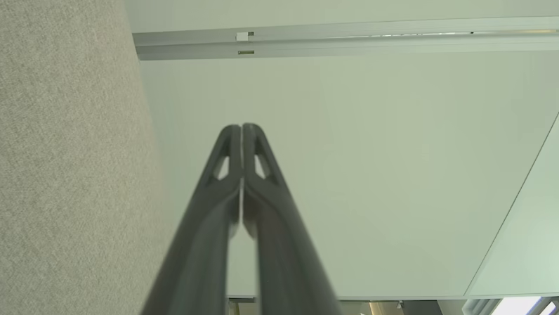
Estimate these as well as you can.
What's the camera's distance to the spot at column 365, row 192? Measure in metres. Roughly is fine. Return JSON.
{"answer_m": 0.96}
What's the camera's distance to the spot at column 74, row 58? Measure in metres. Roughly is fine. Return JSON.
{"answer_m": 0.23}
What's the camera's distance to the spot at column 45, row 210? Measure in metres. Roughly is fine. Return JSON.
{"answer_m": 0.21}
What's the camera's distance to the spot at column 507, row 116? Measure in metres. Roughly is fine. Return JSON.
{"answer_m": 0.82}
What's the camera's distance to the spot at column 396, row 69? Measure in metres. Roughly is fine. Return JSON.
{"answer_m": 0.74}
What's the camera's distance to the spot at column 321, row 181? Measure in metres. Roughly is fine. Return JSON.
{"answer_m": 0.94}
